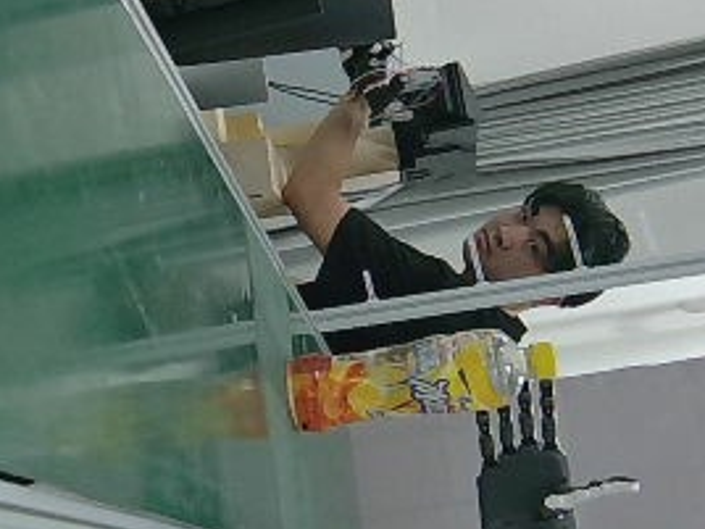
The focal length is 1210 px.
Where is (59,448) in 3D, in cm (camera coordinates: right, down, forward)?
(-9.1, 5.7, 36.7)

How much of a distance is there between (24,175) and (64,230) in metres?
0.04

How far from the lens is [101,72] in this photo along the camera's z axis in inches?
19.51

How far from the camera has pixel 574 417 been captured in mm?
1871

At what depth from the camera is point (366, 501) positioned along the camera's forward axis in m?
1.84

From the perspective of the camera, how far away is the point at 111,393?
17.29 inches

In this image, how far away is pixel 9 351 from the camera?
0.33 meters

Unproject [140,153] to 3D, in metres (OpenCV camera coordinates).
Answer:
(-0.098, -0.051, 0.557)

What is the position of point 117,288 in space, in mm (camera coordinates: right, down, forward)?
(-93, 9, 472)

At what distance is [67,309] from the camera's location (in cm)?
39.5

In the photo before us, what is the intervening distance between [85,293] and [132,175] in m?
0.12

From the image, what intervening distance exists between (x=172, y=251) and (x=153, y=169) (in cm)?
4.4

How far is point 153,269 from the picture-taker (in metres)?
0.56

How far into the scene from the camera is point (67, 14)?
45.3 cm

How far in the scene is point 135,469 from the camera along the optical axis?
461 mm
